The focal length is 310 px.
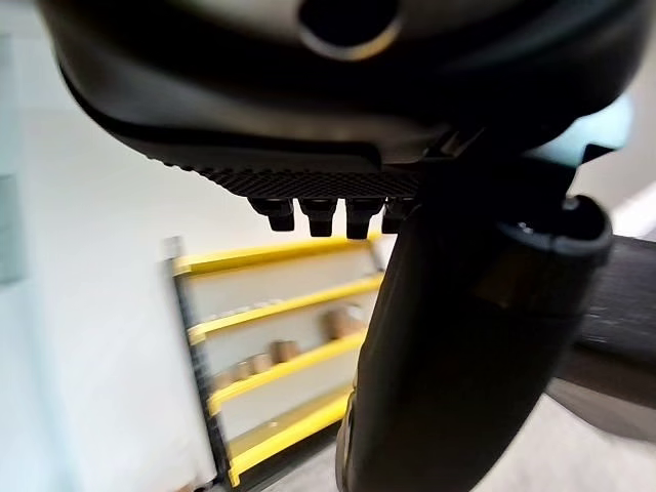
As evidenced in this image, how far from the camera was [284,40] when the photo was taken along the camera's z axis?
0.166 feet

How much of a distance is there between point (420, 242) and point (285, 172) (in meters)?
0.039

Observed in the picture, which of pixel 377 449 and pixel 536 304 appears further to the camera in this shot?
pixel 377 449

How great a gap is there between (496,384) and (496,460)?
3.4 cm

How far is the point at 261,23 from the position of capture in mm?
49

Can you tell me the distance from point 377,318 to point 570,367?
0.101 m

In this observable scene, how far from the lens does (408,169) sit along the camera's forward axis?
69 mm

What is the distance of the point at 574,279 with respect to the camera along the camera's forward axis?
0.059 m

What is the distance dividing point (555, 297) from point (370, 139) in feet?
0.157

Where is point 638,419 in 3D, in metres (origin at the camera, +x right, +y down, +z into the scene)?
(0.138, 0.074, 0.141)

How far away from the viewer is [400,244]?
7.7 cm

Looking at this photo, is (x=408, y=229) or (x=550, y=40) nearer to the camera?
(x=550, y=40)

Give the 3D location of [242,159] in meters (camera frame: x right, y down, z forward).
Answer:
(-0.023, -0.023, 0.070)

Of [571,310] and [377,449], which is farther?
[377,449]

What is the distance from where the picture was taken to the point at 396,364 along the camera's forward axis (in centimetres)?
7.6

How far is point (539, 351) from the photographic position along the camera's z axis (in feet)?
0.220

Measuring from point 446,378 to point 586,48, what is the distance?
0.220 ft

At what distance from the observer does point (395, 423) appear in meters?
0.080

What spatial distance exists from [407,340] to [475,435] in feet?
0.112

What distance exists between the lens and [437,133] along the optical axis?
2.37 inches

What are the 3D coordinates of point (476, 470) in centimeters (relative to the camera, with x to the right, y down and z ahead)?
(3.9, 6.1, 9.0)
